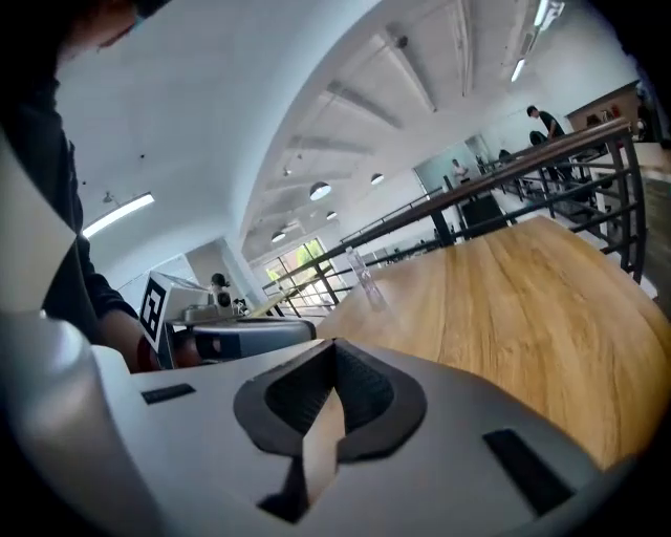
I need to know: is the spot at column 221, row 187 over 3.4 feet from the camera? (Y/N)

Y

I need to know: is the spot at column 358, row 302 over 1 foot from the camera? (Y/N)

Y

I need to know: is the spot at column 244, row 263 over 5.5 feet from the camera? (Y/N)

Y

